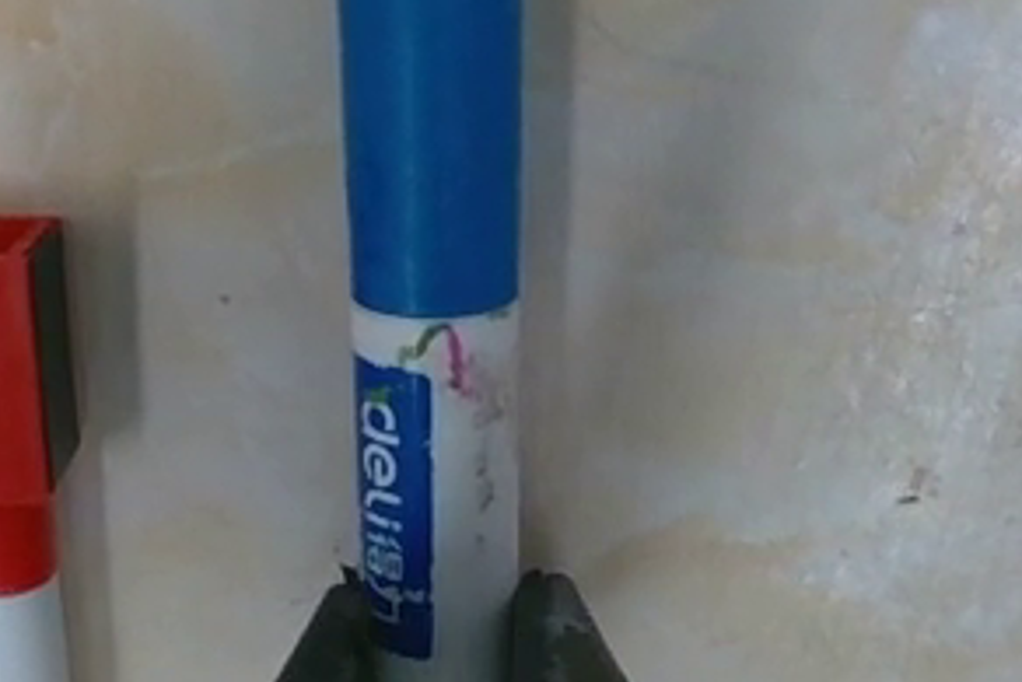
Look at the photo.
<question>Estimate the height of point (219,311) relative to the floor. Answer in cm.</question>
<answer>0.0 centimeters</answer>
